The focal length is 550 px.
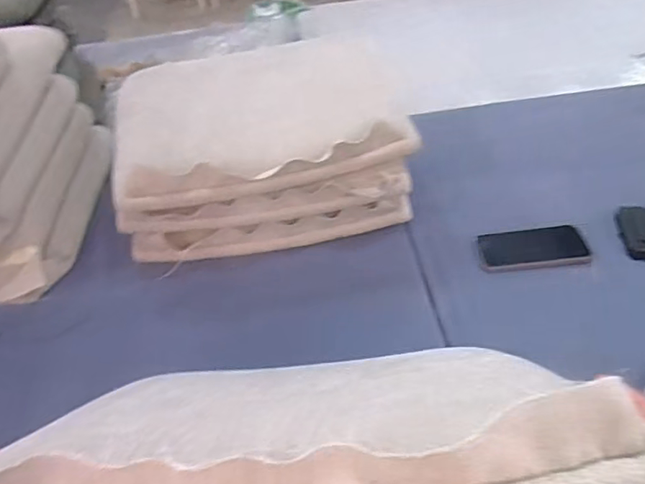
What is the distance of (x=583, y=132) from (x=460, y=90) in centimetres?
73.9

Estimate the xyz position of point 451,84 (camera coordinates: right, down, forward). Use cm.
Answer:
(42.0, -51.2, 179.8)

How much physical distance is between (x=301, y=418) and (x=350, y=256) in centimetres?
54.3

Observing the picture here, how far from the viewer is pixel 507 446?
291mm

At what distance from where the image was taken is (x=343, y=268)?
89.5cm

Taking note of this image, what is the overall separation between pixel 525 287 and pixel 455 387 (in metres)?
0.453

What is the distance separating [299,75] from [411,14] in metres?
1.561

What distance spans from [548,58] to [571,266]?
1.347 meters

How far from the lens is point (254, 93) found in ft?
3.051

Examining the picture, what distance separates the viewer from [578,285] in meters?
0.805

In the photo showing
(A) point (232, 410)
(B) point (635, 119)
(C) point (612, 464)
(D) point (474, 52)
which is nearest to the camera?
(C) point (612, 464)

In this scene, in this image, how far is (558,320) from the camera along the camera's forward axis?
30.32 inches

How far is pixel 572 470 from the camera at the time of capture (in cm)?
29.2

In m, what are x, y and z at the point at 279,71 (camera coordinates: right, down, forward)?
(-0.076, -0.303, 0.983)

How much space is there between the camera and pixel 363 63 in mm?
999

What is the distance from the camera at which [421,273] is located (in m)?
0.851

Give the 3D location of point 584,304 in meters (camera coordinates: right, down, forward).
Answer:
(0.372, 0.088, 0.782)

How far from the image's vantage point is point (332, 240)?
91.2cm

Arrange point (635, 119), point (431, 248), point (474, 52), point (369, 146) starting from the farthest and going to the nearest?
point (474, 52), point (635, 119), point (431, 248), point (369, 146)

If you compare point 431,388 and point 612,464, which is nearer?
point 612,464

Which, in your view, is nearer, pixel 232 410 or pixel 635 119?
pixel 232 410

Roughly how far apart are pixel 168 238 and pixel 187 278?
0.074m

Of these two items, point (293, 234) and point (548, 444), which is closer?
point (548, 444)
